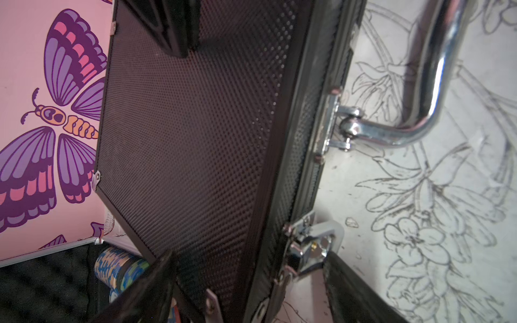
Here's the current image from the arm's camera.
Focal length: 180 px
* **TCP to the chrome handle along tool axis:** 36 mm
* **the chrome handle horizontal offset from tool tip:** right 89 mm
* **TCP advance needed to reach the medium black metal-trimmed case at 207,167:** 12 mm
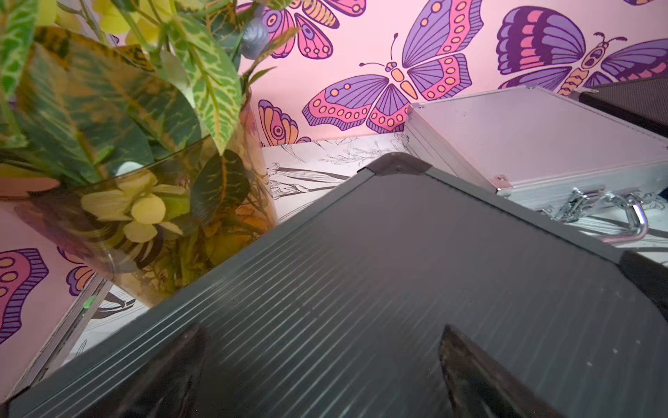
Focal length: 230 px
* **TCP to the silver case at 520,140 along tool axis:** 214 mm
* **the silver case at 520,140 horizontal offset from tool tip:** right 231 mm
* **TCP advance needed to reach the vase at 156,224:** 55 mm
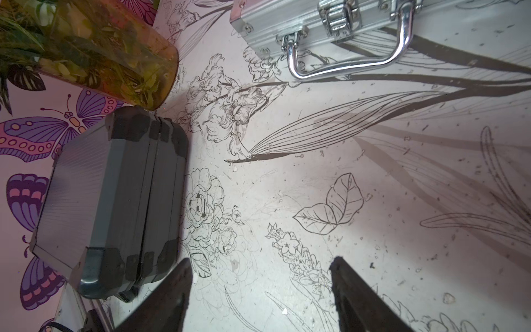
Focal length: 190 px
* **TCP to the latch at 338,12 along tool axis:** 130 mm
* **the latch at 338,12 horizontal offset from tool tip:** right 64 mm
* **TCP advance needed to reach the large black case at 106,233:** 87 mm
